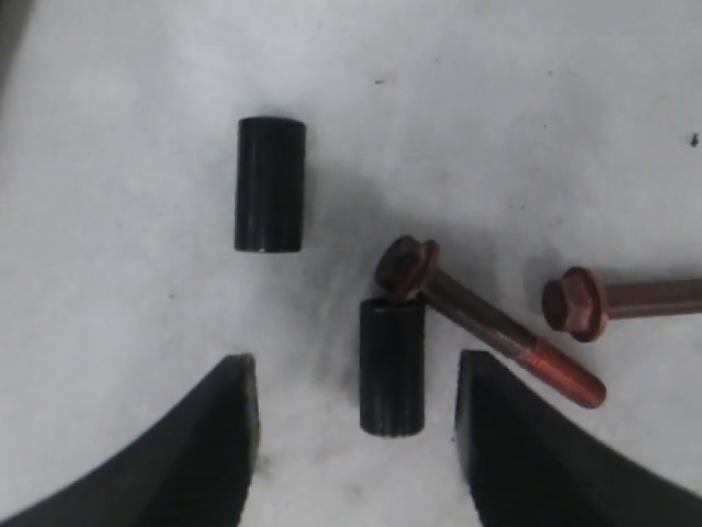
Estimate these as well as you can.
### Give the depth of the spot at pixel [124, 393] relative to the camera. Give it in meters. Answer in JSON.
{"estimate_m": 0.152}

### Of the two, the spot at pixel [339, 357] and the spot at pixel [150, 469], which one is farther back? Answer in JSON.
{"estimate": "spot at pixel [339, 357]"}

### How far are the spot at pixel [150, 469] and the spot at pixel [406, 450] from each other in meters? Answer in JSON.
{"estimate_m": 0.101}

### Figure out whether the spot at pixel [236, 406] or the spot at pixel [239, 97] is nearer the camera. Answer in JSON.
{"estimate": "spot at pixel [236, 406]"}

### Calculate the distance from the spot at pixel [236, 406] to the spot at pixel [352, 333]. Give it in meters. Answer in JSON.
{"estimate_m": 0.062}

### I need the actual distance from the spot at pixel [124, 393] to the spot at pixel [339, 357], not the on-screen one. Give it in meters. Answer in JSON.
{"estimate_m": 0.061}

